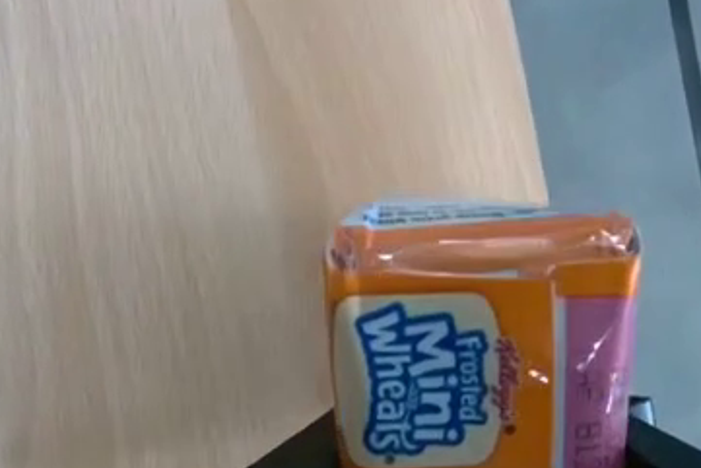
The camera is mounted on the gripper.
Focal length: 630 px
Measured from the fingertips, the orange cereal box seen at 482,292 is 0.041 metres away.
